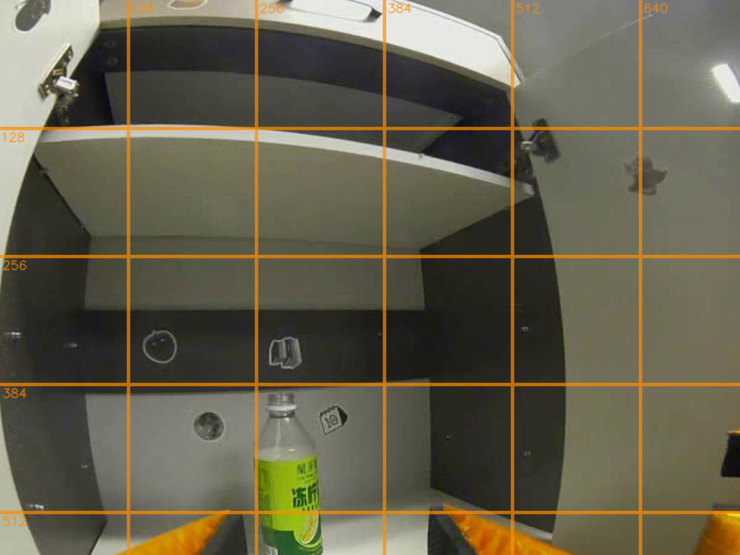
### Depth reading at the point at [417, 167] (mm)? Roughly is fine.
371 mm

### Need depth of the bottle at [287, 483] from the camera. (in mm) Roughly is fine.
305 mm

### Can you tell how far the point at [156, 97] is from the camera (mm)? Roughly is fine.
406 mm

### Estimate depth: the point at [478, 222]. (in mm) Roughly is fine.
520 mm

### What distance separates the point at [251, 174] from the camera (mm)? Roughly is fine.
359 mm

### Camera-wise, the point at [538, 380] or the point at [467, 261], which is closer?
The point at [538, 380]

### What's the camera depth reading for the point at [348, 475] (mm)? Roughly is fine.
501 mm

